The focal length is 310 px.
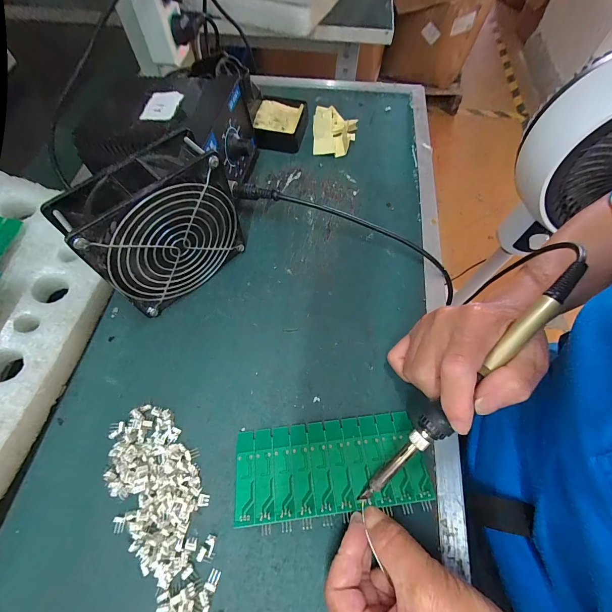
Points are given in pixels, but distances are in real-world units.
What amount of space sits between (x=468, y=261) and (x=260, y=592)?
1.321 metres

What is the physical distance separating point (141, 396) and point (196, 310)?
0.087 m

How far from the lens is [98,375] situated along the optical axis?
0.897 ft

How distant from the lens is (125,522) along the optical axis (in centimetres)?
22.1

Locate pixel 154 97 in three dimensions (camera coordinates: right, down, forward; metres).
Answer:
(-0.148, -0.204, 0.304)

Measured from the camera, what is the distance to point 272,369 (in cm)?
27.7

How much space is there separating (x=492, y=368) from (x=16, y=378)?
339 millimetres

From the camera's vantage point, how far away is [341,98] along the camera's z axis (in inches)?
17.37

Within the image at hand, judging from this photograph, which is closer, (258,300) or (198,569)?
(198,569)

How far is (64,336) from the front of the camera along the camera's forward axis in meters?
0.255

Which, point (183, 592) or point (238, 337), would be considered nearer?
point (183, 592)

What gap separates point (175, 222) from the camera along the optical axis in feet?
0.787

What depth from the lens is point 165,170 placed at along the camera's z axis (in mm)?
229

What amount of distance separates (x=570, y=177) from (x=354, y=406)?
452mm

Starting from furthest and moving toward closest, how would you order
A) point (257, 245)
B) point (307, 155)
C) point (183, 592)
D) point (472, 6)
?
point (472, 6), point (307, 155), point (257, 245), point (183, 592)

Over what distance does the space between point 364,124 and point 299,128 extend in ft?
0.289

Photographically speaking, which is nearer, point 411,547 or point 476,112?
point 411,547

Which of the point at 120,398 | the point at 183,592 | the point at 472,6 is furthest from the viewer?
the point at 472,6

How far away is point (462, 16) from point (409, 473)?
189.8cm

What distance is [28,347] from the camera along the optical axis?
245 mm

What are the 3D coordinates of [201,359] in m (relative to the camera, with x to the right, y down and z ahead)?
(-0.093, 0.047, 0.277)

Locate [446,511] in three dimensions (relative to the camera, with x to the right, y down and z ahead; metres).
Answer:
(0.103, 0.151, 0.229)

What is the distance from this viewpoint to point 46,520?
228mm
